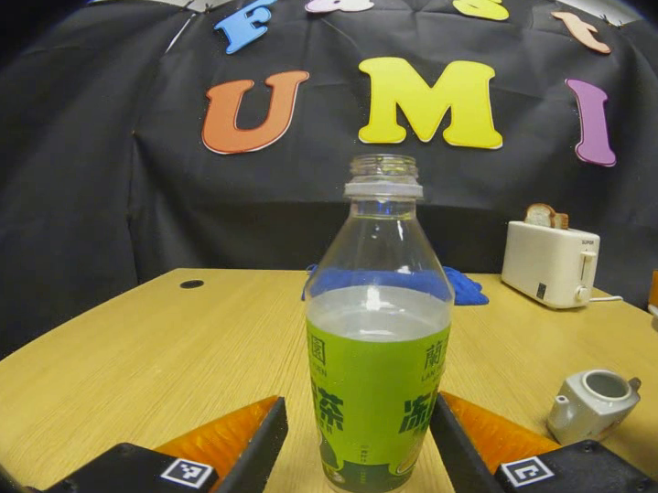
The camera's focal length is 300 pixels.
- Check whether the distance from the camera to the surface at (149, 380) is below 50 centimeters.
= yes
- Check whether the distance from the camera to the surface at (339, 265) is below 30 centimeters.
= yes
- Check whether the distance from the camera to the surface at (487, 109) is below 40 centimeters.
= no
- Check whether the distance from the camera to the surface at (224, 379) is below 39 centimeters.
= yes
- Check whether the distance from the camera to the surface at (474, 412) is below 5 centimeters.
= no
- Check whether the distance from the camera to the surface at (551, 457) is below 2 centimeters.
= no
